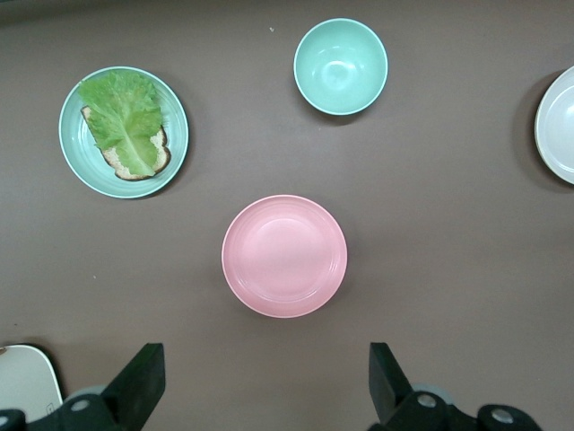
I want to know how far the point at (x=67, y=155) is from the camera. Give it in inches.
20.9 in.
Give the 3D distance separating the point at (x=67, y=155) and the point at (x=552, y=214). Give it in inches.
30.7 in.
Find the distance between the point at (x=35, y=55) and the camera. Give it in inches.
21.4 in.
What's the length of the vector from the point at (x=243, y=151) to the point at (x=45, y=385)? Give it in inches.
20.4 in.
Need depth of the point at (x=243, y=151) from the camera. Give it in inches.
22.0 in.
